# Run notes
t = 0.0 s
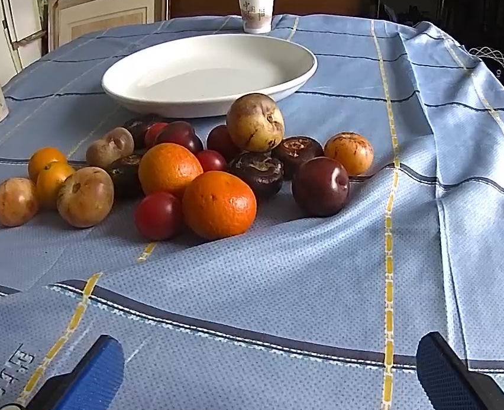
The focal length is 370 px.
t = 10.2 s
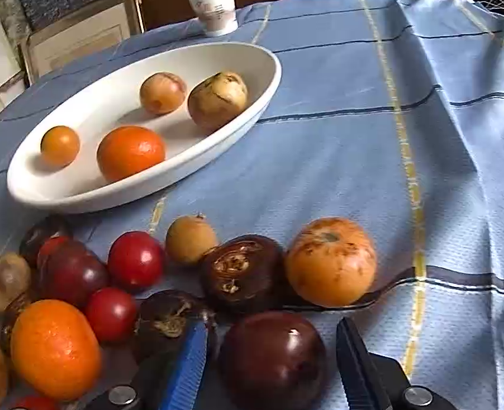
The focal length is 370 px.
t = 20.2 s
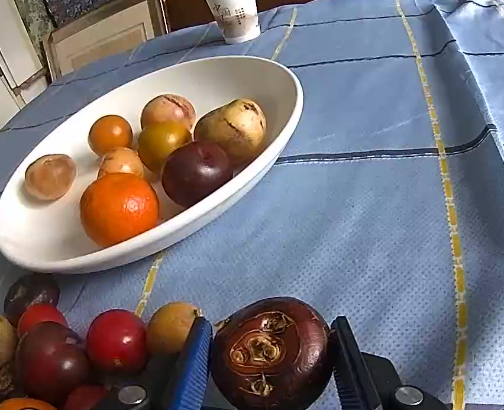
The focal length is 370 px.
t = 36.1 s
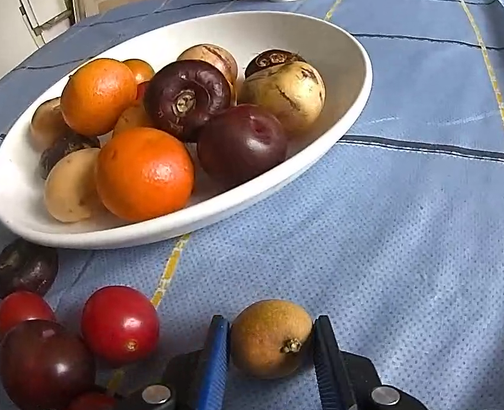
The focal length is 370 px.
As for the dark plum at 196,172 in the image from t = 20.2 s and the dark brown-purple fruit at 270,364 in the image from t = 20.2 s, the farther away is the dark plum.
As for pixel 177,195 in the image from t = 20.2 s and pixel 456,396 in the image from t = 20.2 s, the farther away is pixel 177,195 in the image from t = 20.2 s.
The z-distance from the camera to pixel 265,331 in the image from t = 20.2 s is 10.8 cm.
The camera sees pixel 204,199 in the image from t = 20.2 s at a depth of 17.4 cm.
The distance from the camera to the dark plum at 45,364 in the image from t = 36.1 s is 10.4 cm.
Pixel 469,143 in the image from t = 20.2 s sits 19.9 cm from the camera.
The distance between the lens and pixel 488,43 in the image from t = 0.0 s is 112.8 cm.
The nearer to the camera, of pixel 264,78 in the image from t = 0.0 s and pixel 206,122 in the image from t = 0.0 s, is pixel 206,122 in the image from t = 0.0 s.
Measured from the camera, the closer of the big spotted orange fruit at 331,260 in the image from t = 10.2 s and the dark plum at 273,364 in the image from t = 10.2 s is the dark plum.
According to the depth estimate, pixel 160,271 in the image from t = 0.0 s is 19.3 cm from the camera.
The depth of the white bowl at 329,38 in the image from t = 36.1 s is 23.7 cm.
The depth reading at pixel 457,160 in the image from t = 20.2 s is 19.5 cm.
